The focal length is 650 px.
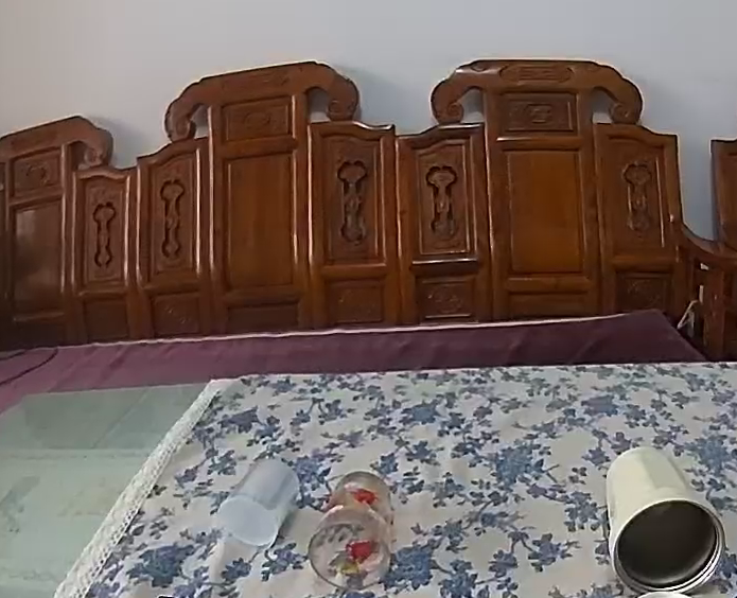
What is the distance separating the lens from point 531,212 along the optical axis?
1.551 m

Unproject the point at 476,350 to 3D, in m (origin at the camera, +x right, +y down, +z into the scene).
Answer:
(0.226, 0.107, 1.349)

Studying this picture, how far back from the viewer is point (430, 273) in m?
1.586

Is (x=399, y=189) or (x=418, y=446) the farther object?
(x=399, y=189)

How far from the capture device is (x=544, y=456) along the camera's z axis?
67.7 cm

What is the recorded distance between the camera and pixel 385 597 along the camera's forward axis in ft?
1.583

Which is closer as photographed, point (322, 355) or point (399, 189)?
point (322, 355)

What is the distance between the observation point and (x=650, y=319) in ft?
4.689

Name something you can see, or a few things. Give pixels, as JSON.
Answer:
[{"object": "flowered glass", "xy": [354, 533]}, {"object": "cream metal tumbler", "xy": [662, 517]}, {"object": "clear plastic cup", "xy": [261, 502]}]

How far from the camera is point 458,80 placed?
1.555 metres

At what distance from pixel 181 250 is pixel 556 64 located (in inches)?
41.86

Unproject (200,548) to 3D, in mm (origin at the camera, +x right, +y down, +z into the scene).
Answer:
(-164, 228, 570)

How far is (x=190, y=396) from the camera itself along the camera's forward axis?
3.116ft

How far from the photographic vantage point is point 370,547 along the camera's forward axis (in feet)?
1.637

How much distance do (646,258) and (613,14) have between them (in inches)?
25.62

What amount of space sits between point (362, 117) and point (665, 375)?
1.069 metres

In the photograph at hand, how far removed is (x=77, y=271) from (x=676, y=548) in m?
1.705

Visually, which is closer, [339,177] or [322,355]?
[322,355]
